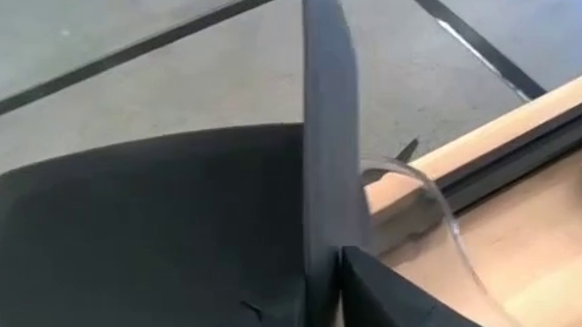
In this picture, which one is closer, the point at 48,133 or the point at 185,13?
the point at 48,133

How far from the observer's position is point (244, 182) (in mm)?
133

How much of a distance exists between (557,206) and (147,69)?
62.75 inches

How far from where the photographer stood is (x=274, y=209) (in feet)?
0.43

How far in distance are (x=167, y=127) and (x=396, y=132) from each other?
74.1cm

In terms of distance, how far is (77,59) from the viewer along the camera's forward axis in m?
1.72

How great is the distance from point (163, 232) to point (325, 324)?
5.8 centimetres

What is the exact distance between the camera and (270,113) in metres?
1.46

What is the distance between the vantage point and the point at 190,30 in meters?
1.74

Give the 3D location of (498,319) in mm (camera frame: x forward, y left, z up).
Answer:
(221, -105, -79)

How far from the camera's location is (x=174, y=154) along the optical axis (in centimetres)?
13.5

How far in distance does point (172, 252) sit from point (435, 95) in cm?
142.1

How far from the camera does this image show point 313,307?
0.283ft

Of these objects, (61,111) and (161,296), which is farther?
(61,111)

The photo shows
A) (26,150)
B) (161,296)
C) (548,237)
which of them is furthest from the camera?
(26,150)

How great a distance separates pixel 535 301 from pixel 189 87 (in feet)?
4.83

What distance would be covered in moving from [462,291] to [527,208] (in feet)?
0.22

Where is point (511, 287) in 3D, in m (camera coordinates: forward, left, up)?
(0.230, -0.115, -0.065)

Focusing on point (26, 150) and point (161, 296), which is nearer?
point (161, 296)

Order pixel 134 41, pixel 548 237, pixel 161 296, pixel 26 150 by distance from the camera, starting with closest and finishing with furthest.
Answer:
1. pixel 161 296
2. pixel 548 237
3. pixel 26 150
4. pixel 134 41

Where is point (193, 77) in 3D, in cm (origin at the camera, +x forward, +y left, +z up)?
(160.0, 34.7, 30.4)

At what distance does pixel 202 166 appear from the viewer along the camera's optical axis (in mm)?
134

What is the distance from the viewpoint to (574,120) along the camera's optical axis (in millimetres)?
268
